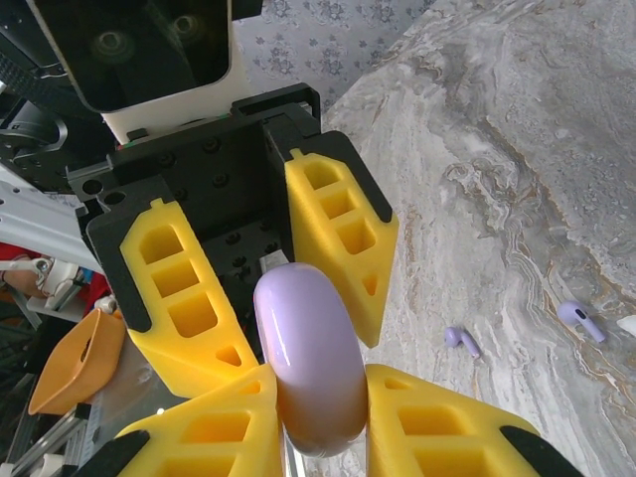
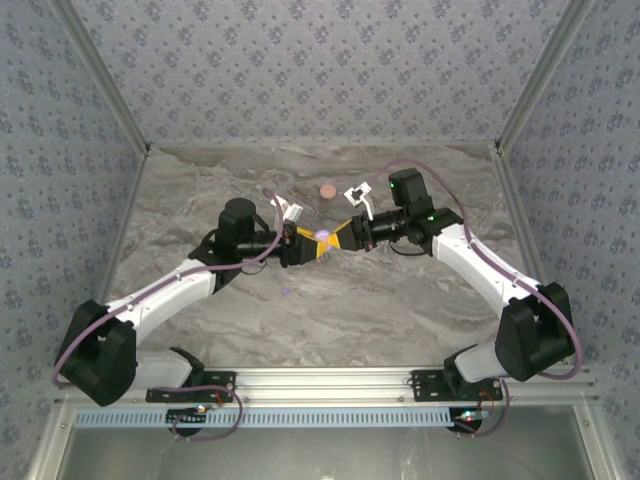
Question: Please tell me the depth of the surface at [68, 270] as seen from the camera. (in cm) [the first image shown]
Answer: 122.4

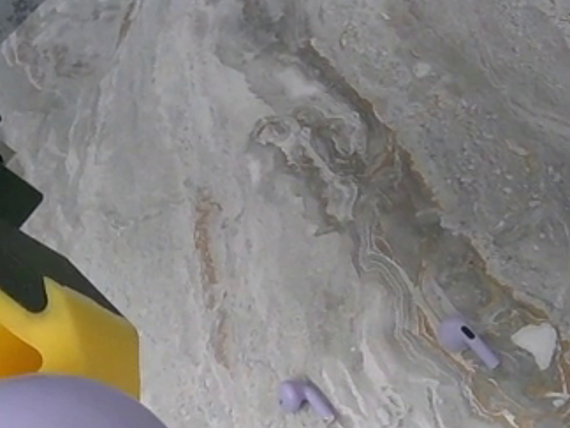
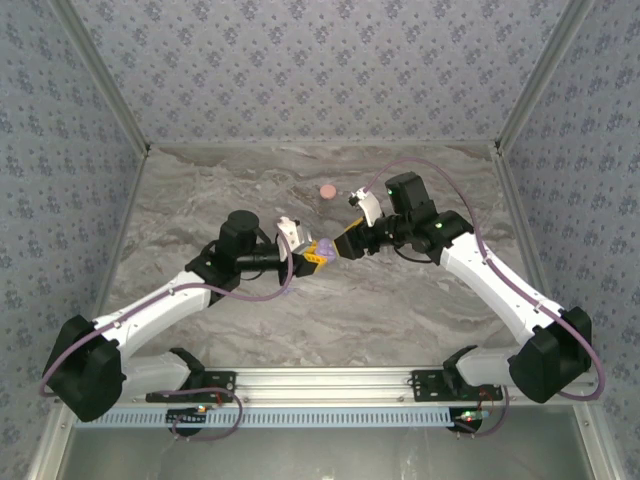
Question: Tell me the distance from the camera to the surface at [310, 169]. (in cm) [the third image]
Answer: 41.4

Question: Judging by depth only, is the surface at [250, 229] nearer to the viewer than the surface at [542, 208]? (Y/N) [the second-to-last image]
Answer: N

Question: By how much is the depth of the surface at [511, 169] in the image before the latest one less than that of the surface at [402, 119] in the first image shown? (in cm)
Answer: 14.5

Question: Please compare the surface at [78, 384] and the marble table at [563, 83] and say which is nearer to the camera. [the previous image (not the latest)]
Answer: surface at [78, 384]

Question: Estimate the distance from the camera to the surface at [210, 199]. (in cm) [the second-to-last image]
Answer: 43.7

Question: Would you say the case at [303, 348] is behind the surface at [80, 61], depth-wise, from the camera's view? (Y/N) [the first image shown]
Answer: N

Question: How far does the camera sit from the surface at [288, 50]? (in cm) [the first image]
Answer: 62.7

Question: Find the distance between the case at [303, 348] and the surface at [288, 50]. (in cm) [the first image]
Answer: 64.1

